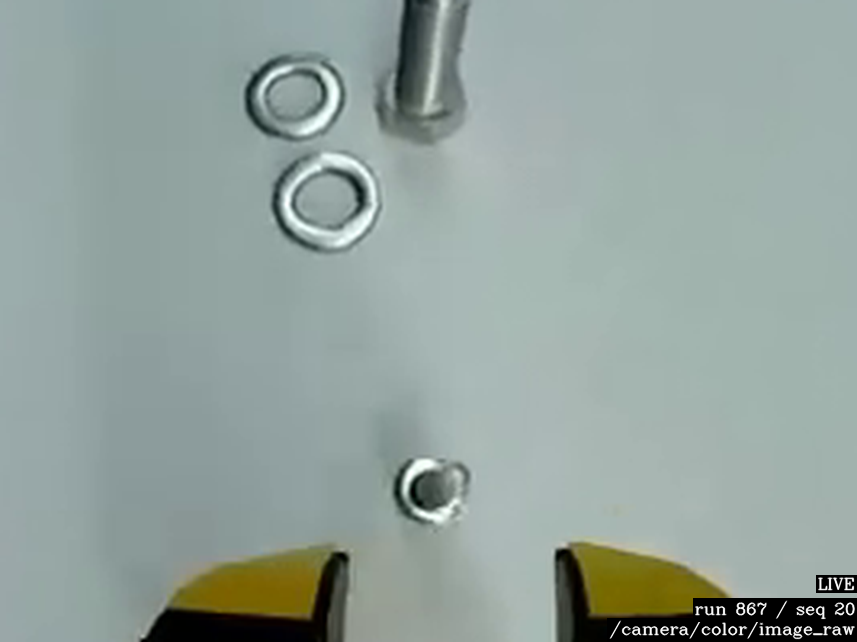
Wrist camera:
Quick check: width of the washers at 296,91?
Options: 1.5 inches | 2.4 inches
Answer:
1.5 inches
